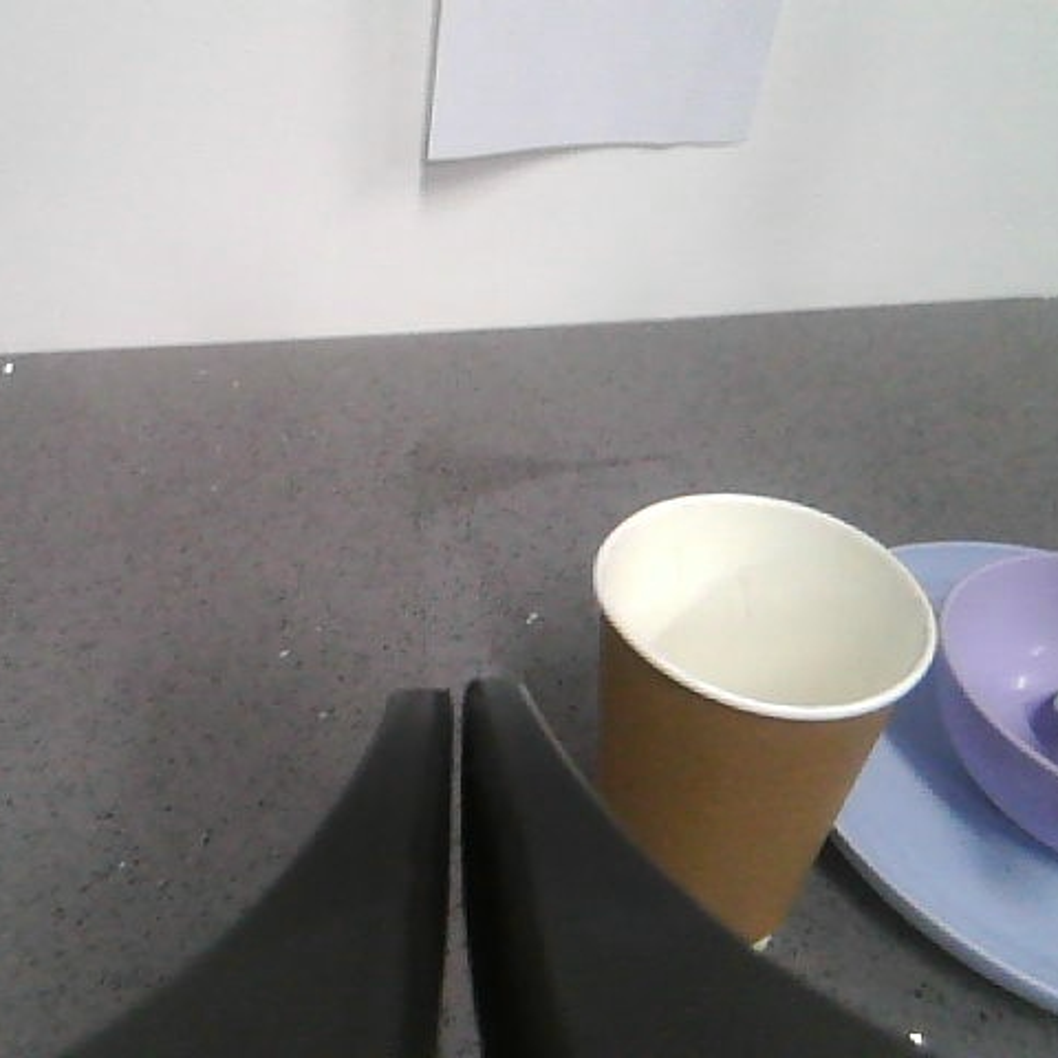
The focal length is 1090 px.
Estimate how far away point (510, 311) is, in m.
0.691
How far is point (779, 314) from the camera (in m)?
0.718
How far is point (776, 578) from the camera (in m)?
0.336
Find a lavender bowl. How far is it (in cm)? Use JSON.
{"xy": [1034, 627], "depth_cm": 41.8}
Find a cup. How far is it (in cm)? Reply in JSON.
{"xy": [765, 633], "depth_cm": 34.0}
